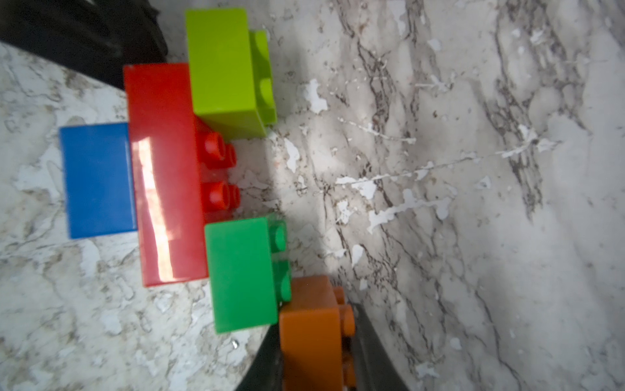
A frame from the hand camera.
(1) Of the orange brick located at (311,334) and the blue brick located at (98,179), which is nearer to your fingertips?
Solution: The orange brick.
